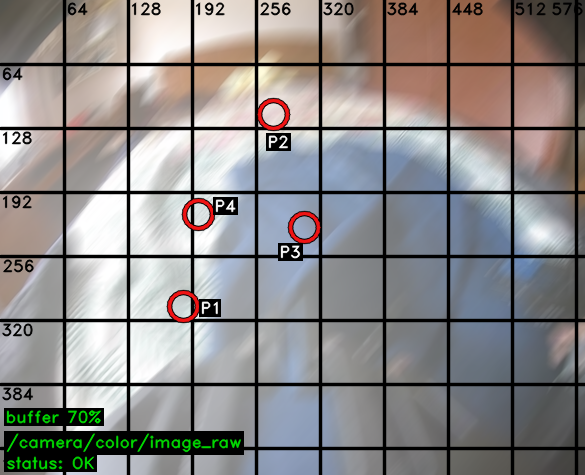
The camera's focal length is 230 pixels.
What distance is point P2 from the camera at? Approximately 89.0 centimetres.
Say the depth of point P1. 20.6 centimetres, roughly.
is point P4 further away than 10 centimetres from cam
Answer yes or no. Yes
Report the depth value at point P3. About 25.5 centimetres.
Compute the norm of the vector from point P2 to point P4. Around 76.8 centimetres.
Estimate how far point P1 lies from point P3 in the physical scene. I'd say 15.7 centimetres.
